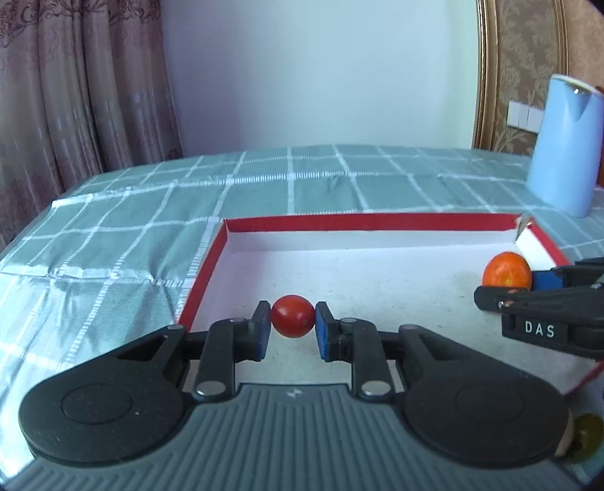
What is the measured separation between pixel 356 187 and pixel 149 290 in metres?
0.28

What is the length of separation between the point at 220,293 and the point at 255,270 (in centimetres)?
3.9

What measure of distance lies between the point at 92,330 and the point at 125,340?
0.04 metres

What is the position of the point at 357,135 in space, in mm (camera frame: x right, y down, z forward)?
(240, -391, 997)

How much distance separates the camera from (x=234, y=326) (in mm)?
97

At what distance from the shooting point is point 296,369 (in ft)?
0.52

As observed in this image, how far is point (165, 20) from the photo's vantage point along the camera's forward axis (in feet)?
2.72

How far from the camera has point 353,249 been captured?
253 mm

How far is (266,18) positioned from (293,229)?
3.211 feet

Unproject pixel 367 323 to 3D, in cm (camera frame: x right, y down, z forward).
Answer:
(2.8, 3.2, 10.1)

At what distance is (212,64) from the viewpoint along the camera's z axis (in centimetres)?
93.6

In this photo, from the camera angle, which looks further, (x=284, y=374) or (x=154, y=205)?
(x=154, y=205)

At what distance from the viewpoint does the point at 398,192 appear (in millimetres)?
355

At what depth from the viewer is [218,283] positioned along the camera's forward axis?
21.5 centimetres

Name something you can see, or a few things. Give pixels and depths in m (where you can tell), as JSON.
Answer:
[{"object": "small red tomato", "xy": [292, 316], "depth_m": 0.132}, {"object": "checked green tablecloth", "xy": [113, 241], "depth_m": 0.288}, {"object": "light blue kettle", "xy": [566, 145]}, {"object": "red-rimmed white tray", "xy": [370, 221], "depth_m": 0.246}, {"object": "green fruit", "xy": [587, 438]}]

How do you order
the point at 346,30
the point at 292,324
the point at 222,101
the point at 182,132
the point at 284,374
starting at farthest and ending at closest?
the point at 182,132 > the point at 222,101 > the point at 346,30 > the point at 284,374 > the point at 292,324

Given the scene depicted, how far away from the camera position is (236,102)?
1017 millimetres

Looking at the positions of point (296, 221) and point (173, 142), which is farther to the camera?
point (173, 142)
